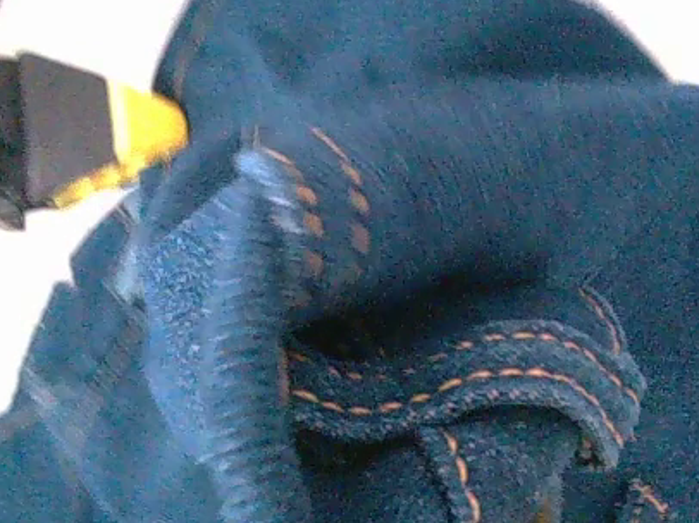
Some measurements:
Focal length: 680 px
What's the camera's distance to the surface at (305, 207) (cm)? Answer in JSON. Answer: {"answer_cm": 7.2}
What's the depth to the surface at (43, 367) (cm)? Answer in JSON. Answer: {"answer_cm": 36.5}
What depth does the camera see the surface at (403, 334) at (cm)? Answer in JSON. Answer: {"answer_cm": 8.4}
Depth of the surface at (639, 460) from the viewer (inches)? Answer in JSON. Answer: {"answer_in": 7.0}
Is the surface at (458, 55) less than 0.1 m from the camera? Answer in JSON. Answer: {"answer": false}
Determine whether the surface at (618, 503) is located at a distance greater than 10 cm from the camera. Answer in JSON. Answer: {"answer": true}
